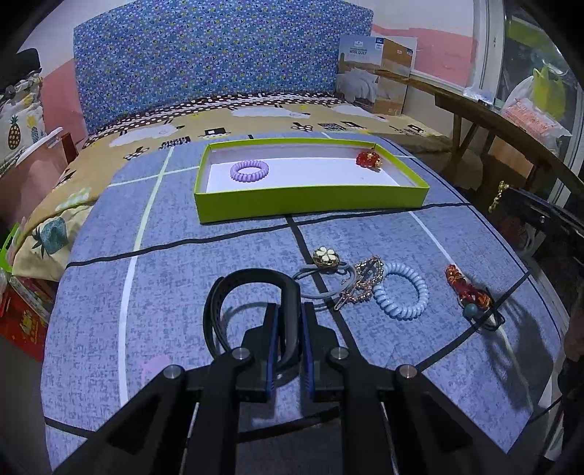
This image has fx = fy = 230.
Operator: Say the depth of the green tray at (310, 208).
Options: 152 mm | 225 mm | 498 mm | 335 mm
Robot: 225 mm
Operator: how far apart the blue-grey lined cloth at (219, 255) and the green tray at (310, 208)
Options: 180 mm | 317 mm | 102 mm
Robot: 102 mm
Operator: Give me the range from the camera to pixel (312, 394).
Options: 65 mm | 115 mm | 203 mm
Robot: 65 mm
